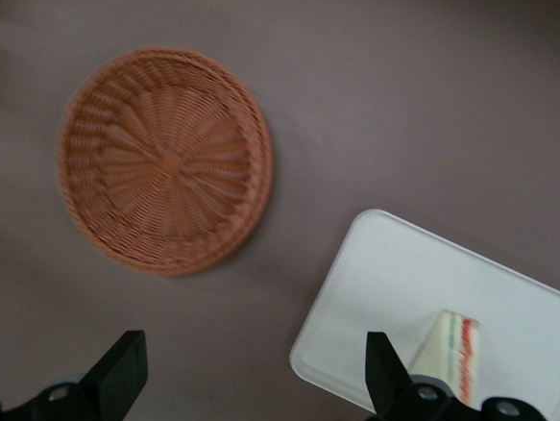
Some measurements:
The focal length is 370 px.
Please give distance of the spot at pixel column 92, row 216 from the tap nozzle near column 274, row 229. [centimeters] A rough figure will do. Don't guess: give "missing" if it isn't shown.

missing

At which pixel can you see the basket, and how far away, in centimeters? Don't guess: give "missing" if it isn't shown.

column 164, row 171, 53 centimetres

Where in the image can you see the tray? Don't guess: give "missing" if it isn't shown.

column 400, row 288

What depth would a depth sensor at the camera report for the sandwich, in centimeters? A rough figure will do. Don't guess: give "missing" if it isn't shown.

Roughly 47 centimetres

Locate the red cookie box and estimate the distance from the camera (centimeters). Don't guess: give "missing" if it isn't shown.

missing

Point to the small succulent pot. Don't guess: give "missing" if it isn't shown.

missing

